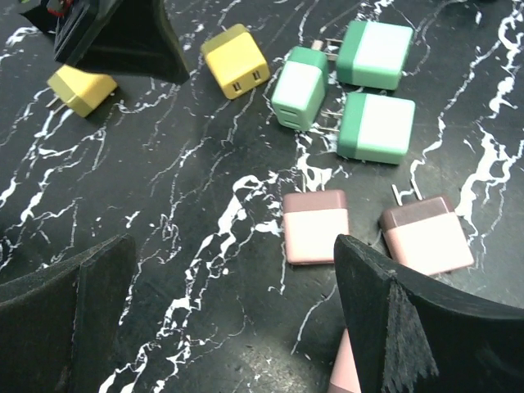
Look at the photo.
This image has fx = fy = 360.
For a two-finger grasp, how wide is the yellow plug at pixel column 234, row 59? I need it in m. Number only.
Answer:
0.040
